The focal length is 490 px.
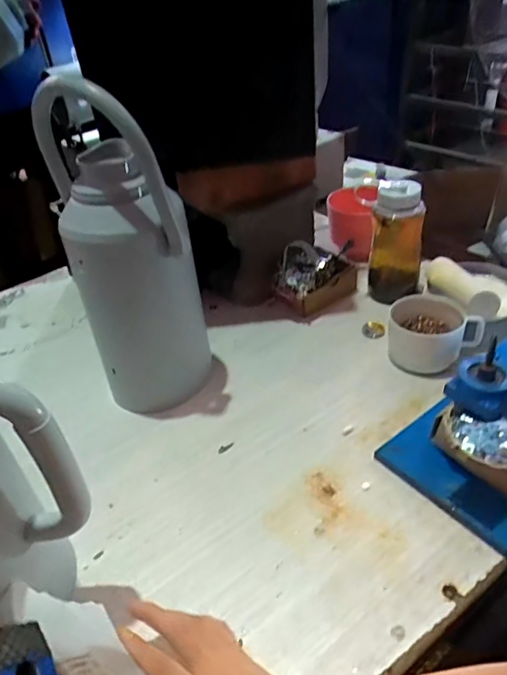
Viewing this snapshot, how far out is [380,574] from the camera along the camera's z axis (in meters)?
0.506

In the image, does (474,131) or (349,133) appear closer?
(349,133)

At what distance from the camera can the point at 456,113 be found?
183.6 cm

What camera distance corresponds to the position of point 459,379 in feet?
1.511

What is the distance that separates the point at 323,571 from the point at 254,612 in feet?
0.268

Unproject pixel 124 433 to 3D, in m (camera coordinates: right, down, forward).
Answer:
(-0.184, 0.137, 0.701)

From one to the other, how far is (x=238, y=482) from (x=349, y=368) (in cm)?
27.9

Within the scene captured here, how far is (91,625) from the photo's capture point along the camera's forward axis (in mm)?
394

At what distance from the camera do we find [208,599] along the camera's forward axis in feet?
1.655

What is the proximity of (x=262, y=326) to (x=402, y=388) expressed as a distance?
267 mm

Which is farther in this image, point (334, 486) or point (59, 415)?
point (59, 415)

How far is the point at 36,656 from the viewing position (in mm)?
392

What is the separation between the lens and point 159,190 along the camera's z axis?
0.544 meters

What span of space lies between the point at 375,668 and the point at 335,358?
0.460m

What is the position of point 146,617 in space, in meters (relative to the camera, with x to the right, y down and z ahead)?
(-0.092, 0.241, 0.424)

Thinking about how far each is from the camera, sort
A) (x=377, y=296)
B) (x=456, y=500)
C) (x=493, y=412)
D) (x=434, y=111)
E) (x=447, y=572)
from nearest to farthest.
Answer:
(x=493, y=412) → (x=447, y=572) → (x=456, y=500) → (x=377, y=296) → (x=434, y=111)

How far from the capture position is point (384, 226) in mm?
828

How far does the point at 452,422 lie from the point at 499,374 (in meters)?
0.144

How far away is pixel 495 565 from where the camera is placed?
50.0 cm

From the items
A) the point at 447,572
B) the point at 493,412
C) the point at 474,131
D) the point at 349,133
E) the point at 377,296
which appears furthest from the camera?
the point at 474,131

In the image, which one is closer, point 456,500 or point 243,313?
point 456,500

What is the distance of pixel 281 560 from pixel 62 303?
699 mm

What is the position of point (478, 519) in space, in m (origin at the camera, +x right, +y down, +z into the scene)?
(0.246, 0.199, 0.539)
